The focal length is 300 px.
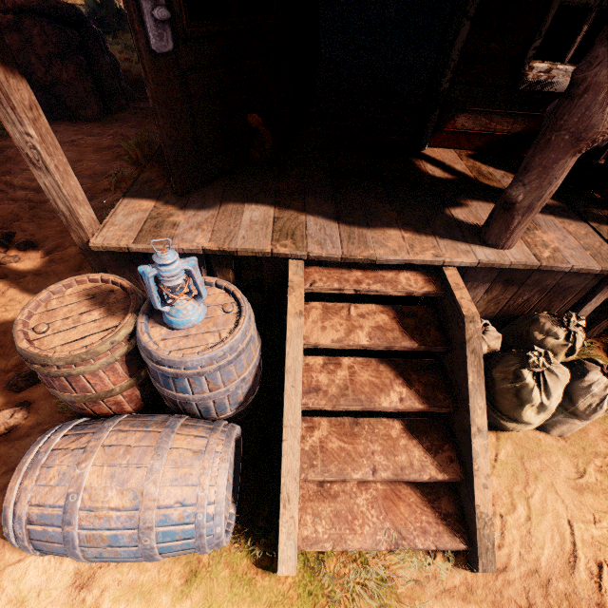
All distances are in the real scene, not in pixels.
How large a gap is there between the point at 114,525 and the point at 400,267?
90.1 inches

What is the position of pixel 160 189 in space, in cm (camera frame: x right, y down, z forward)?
(-122, -97, 258)

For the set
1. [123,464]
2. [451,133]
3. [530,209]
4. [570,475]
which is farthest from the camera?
[451,133]

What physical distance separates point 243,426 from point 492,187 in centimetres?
316

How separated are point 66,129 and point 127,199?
431 centimetres

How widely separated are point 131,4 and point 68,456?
7.91 ft

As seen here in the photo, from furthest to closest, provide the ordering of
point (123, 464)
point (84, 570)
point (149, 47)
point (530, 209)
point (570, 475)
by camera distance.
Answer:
point (570, 475)
point (530, 209)
point (149, 47)
point (84, 570)
point (123, 464)

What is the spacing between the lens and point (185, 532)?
1457 millimetres

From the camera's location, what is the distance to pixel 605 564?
192 cm

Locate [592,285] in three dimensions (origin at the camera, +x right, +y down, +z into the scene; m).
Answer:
(2.42, -0.16, 2.55)

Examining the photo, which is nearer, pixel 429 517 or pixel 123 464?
pixel 123 464

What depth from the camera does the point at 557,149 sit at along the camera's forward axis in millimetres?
1791

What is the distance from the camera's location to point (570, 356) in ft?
8.18

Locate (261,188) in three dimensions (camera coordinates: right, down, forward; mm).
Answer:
(-371, -1012, 2666)

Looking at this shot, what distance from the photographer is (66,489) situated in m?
1.43

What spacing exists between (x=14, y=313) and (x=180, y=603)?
266cm

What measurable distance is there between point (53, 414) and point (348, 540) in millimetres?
2150

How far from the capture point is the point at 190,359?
1.53 metres

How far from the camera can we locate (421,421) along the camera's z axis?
2111 millimetres

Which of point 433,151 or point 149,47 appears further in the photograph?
point 433,151

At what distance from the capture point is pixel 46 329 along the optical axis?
160 cm

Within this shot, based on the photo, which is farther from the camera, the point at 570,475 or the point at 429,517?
the point at 570,475

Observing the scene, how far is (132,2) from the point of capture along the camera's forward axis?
165 centimetres
